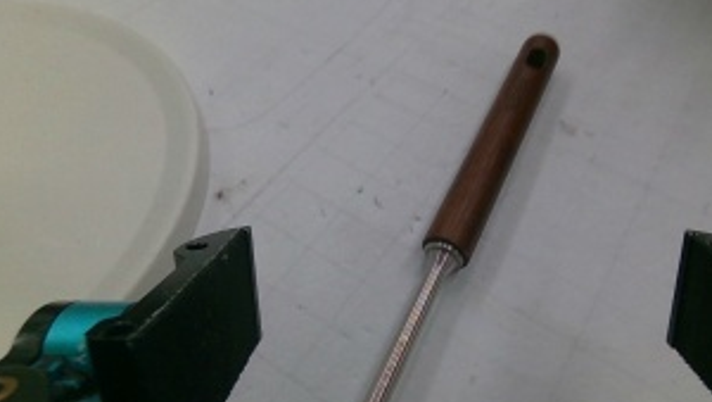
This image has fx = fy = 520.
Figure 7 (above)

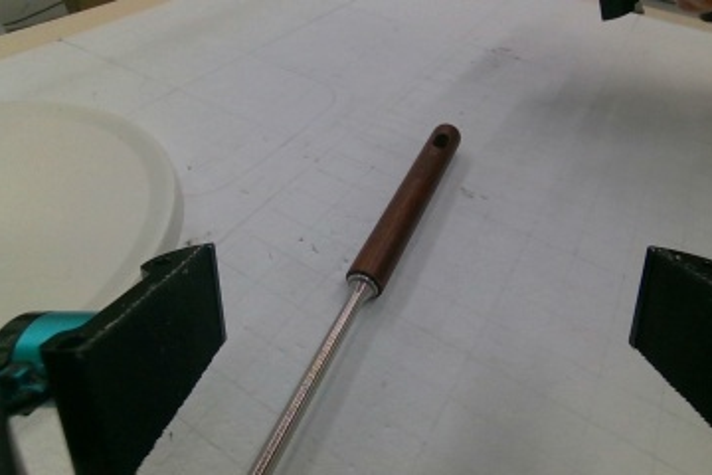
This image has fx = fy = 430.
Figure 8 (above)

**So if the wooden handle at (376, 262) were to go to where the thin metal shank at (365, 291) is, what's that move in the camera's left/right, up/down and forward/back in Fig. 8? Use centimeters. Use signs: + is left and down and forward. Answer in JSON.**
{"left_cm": 0.5, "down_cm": 1.2, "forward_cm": -0.4}

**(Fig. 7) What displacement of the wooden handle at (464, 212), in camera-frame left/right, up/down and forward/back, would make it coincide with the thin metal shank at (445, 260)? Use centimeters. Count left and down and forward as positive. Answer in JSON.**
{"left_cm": 0.7, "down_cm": 1.6, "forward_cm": -0.3}

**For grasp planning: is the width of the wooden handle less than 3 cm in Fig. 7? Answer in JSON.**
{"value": true}

